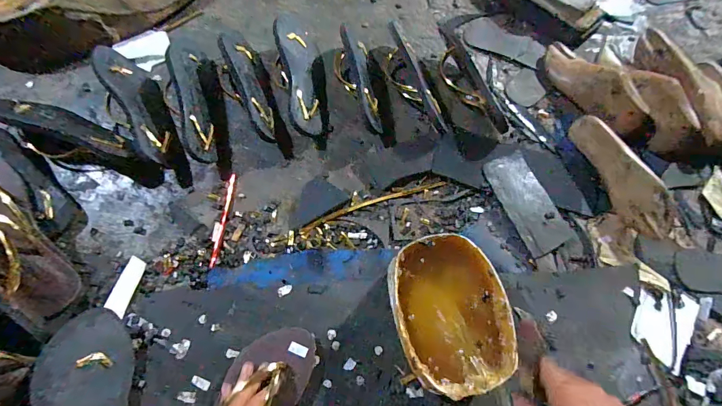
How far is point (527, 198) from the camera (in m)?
0.629
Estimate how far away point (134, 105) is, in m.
0.596
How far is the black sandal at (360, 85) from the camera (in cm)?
65.7
